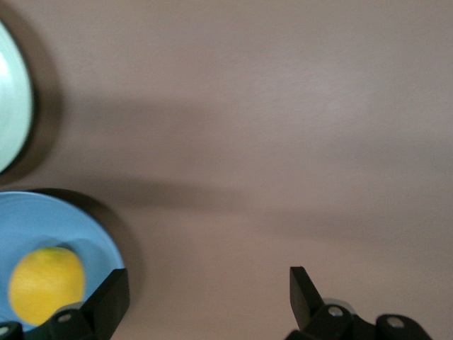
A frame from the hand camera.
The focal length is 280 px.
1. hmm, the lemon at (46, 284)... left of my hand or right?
Left
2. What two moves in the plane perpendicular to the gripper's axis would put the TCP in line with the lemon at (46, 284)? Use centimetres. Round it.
17 cm left, 6 cm down
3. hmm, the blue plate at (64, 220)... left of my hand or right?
Left
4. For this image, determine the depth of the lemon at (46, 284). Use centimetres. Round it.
Approximately 27 cm
